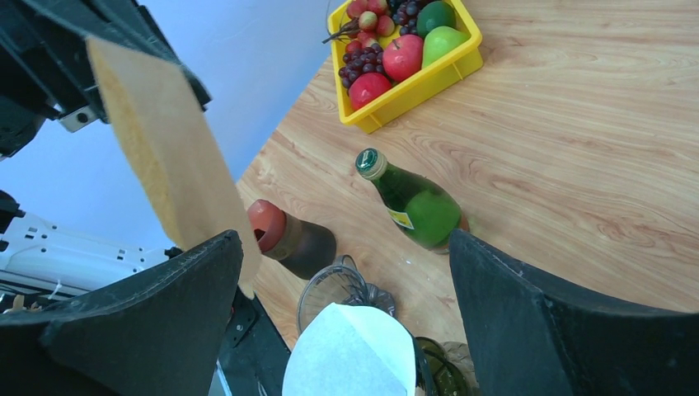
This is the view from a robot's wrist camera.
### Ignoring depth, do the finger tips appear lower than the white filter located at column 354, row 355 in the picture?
No

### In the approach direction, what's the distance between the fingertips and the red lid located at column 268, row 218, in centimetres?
20.6 centimetres

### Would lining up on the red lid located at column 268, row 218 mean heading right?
No

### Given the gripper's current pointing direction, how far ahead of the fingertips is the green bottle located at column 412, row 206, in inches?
5.5 inches

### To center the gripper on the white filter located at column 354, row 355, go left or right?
Right

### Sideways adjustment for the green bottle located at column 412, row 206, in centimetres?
Right 7.3 centimetres

